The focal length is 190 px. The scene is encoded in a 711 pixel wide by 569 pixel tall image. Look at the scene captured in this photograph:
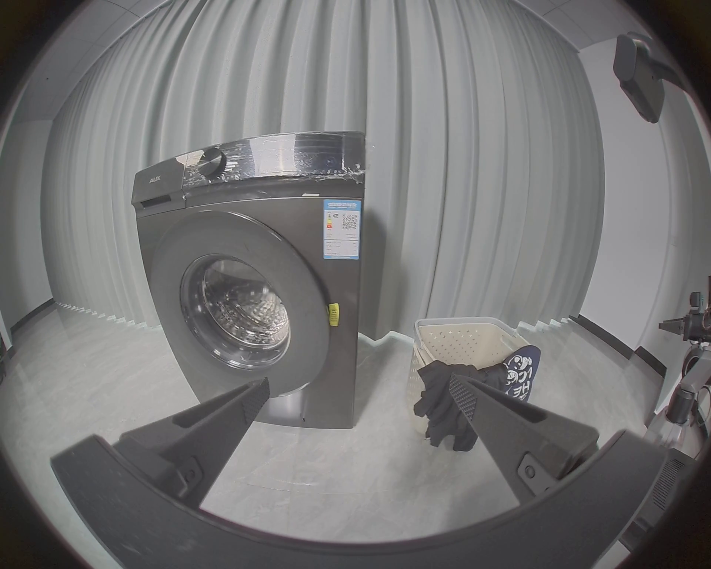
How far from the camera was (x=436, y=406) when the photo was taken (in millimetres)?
429

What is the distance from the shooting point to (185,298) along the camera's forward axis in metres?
0.381

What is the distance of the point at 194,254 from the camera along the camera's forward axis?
327 millimetres

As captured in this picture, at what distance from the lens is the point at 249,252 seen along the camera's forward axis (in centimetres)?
32.1

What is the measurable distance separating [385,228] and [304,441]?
2.932 feet

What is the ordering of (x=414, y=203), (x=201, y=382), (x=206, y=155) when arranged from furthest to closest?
(x=414, y=203) → (x=201, y=382) → (x=206, y=155)

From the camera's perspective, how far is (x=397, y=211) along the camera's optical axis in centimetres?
84.9

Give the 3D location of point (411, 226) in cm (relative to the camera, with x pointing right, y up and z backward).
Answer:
(28.4, 28.5, -91.8)

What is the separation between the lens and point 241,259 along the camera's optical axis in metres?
0.334

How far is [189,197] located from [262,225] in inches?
7.93

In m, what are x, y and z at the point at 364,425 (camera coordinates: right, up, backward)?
(0.034, -0.505, -0.592)

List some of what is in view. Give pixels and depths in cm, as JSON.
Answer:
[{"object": "washing machine", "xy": [252, 243], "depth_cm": 31.1}]

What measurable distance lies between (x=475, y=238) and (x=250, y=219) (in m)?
1.075

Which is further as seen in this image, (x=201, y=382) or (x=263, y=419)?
(x=263, y=419)

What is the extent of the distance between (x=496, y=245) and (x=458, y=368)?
86.3cm

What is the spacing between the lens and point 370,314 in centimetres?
101.6

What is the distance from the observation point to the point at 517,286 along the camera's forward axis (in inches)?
41.68

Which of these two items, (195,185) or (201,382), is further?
(201,382)
